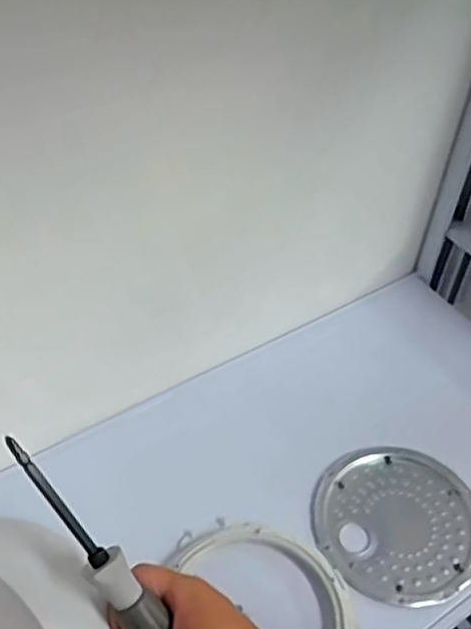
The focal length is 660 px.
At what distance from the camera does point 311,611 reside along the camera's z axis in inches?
25.72

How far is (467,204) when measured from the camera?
95.0 cm

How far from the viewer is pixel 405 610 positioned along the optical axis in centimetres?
65.2

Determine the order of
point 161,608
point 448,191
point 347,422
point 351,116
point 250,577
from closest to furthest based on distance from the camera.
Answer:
point 161,608, point 250,577, point 351,116, point 448,191, point 347,422

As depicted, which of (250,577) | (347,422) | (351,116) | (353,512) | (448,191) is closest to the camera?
(250,577)

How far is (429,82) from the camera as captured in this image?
0.806 m

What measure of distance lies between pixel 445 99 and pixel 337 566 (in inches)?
22.39

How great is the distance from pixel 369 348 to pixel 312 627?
460 mm

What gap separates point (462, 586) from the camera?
0.662 meters

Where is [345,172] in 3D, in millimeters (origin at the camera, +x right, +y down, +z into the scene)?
(146, -186, 879)

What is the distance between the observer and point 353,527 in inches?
27.92

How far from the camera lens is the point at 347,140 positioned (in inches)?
33.72

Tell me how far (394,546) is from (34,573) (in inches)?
16.29

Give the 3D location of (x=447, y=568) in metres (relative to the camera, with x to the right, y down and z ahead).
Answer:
(0.226, 0.270, 0.685)

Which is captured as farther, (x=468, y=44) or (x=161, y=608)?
(x=468, y=44)

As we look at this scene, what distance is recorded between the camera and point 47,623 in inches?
16.24

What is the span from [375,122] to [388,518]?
1.583 feet

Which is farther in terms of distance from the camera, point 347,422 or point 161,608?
point 347,422

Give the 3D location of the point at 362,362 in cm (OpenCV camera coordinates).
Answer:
(19.7, 7.5, 101.5)

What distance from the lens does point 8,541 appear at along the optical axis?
0.453 metres

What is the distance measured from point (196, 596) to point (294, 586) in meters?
0.277

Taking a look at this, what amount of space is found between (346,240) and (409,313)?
0.473 ft

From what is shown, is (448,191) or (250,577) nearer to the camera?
(250,577)
